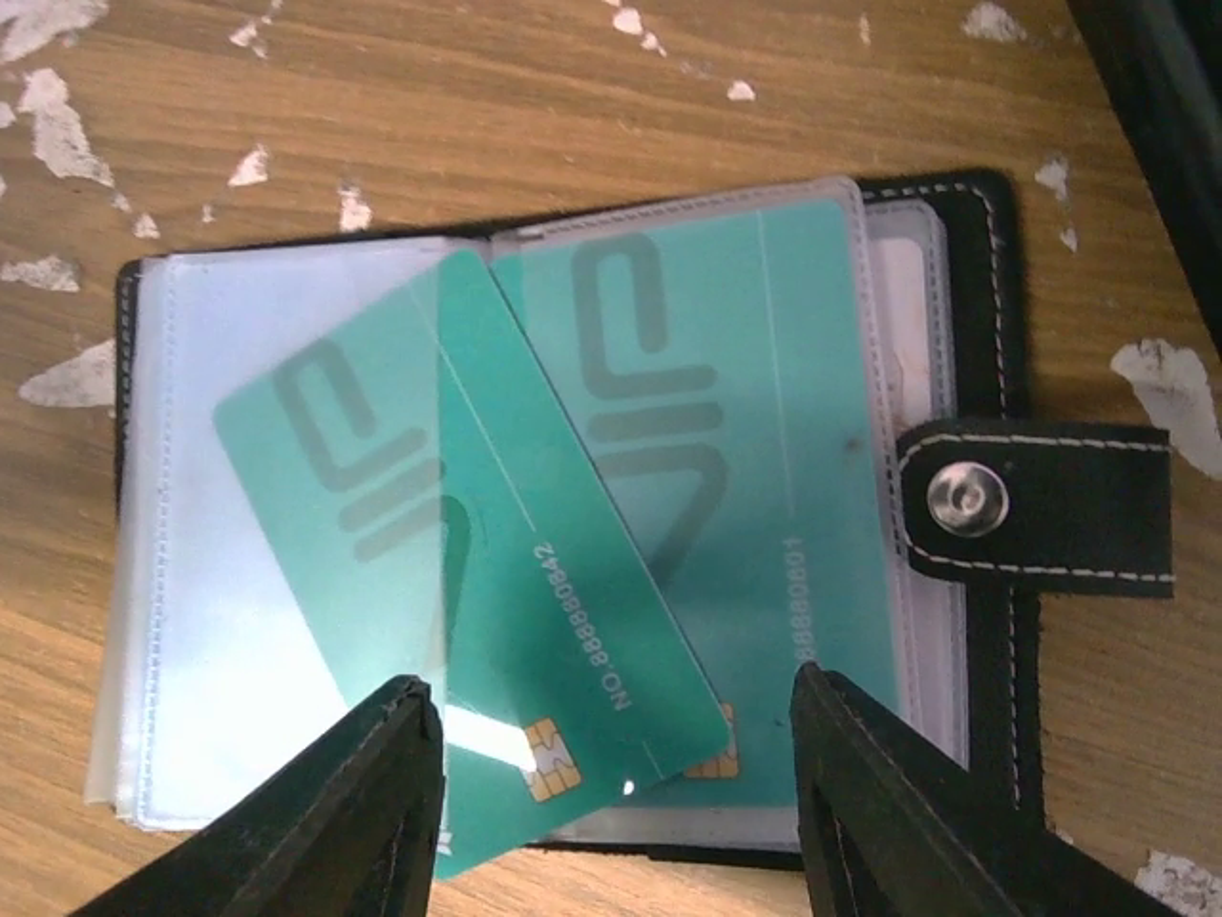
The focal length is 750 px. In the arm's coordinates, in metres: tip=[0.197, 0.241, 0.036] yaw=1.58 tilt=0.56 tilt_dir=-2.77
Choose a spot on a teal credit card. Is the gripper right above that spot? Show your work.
Teal credit card: at (443, 526)
Going straight down, the gripper lands at: (639, 690)
Error right in the picture ≈ -0.031 m
Error up in the picture ≈ 0.024 m
Picture right, in the arm's axes = (cos(yaw), sin(yaw)) = (cos(1.58), sin(1.58)) = (-0.009, 1.000)
Picture up, in the arm's axes = (-sin(yaw), cos(yaw)) = (-1.000, -0.009)
Move = error right · picture right + error up · picture up = -0.031 · (-0.009, 1.000) + 0.024 · (-1.000, -0.009) = (-0.024, -0.031) m
Target = tip + move = (0.197, 0.241) + (-0.024, -0.031) = (0.173, 0.210) m
Length of the move = √((-0.024)² + (-0.031)²) = 0.039 m
Lined up (within 0.02 m)? 0.039 ≥ 0.02, so no
